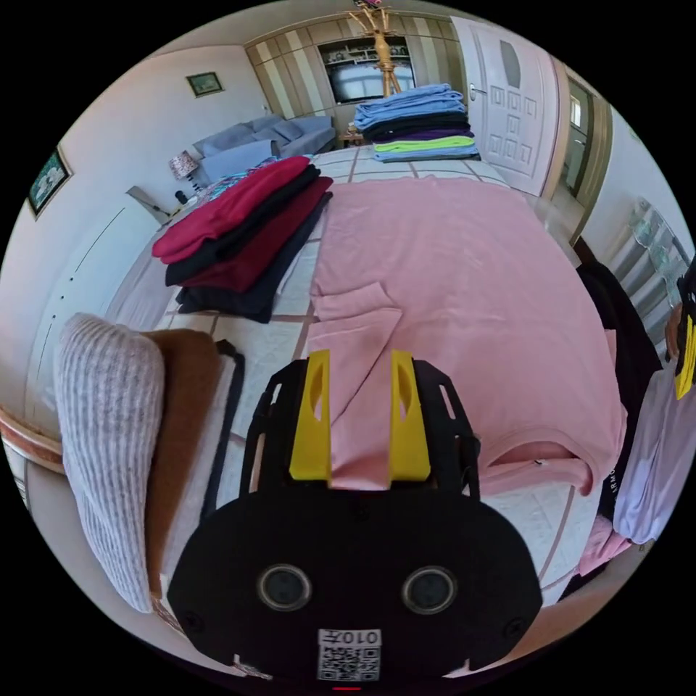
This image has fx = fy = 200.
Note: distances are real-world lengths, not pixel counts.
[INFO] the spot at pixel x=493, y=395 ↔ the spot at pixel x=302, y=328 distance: 0.340 m.
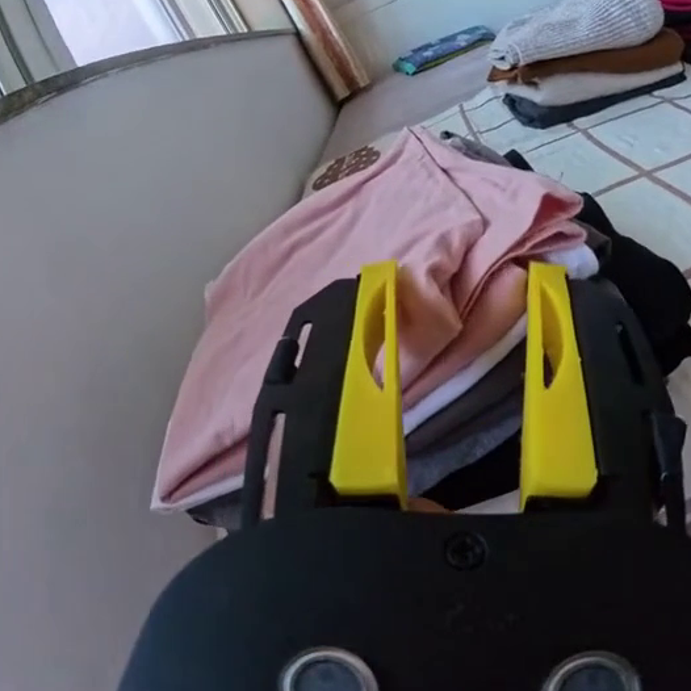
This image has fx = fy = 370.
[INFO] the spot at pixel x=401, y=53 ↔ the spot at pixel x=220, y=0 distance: 1.390 m.
